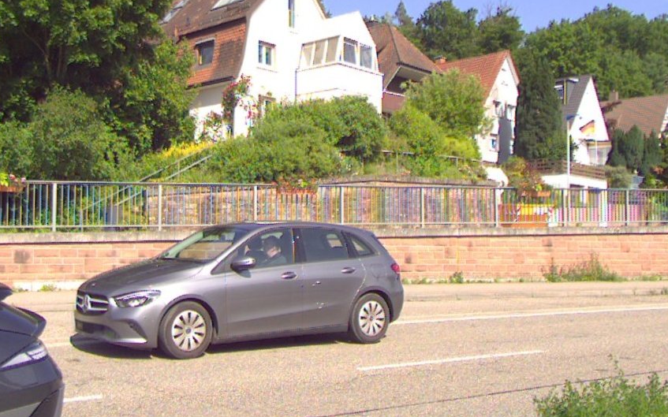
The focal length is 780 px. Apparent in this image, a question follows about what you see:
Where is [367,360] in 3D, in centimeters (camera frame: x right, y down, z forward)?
(33, 159, 860)

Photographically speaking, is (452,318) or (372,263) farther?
(452,318)

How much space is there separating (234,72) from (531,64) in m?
41.7

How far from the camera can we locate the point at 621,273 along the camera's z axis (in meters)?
22.9

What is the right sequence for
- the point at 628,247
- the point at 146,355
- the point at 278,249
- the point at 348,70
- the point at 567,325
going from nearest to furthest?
the point at 146,355, the point at 278,249, the point at 567,325, the point at 628,247, the point at 348,70

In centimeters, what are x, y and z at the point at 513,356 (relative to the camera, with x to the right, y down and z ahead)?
(199, 163, 928)

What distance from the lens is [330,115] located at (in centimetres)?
2682

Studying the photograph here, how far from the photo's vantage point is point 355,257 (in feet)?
33.5

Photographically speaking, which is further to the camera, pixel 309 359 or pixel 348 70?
pixel 348 70

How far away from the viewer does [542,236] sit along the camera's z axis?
21777 mm

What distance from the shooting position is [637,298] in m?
17.3

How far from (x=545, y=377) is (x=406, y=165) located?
72.0 ft

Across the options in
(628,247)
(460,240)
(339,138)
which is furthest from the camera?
(339,138)

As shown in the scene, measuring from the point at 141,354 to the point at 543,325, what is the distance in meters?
6.46

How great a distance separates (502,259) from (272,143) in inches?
324

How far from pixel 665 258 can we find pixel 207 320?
1874 cm

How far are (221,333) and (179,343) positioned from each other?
0.59 metres

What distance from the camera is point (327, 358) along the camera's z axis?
8.60 m

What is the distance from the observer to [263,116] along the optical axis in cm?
2618

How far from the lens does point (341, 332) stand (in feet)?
34.8

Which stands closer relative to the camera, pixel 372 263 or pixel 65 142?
pixel 372 263

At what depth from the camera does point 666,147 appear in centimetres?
6659

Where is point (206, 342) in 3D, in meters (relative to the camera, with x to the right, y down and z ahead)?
(-1.48, 1.50, 8.87)
